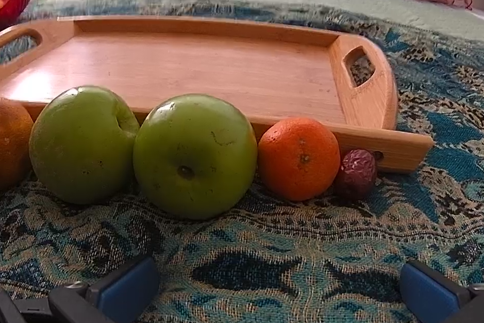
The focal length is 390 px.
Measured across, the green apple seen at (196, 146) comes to 5 cm.
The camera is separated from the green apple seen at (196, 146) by 15 cm.
